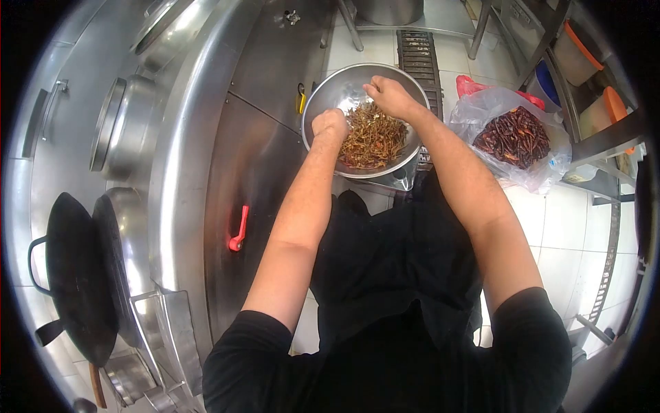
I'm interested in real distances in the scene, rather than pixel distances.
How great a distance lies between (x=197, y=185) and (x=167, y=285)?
0.165 meters

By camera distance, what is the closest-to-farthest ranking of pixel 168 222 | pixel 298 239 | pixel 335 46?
pixel 168 222 < pixel 298 239 < pixel 335 46

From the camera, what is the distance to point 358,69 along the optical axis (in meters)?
0.495

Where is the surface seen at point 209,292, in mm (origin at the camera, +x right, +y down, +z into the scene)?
(-227, 158, 331)

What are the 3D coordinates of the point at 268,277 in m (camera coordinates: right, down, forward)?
(-0.091, 0.102, 0.297)

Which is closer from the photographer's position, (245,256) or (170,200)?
(170,200)

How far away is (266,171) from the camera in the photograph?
0.468m

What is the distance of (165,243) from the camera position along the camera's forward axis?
238 mm

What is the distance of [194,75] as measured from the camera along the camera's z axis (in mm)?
236

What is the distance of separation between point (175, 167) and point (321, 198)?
262 mm

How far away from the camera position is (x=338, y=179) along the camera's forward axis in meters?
0.924

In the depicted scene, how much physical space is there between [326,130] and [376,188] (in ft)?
1.581

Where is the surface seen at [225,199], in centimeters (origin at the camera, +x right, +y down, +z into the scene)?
(-19.4, -1.8, 36.3)

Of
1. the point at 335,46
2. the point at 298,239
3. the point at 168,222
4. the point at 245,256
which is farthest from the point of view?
the point at 335,46

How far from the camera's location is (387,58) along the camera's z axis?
874mm

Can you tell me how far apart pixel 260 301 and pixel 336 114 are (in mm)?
425

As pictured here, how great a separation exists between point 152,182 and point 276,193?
1.003 feet

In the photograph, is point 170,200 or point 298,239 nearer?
point 170,200

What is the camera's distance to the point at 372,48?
0.891m

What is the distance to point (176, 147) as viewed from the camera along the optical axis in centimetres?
23.9

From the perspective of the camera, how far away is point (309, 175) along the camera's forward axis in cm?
40.4

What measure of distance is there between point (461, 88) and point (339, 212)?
0.494m
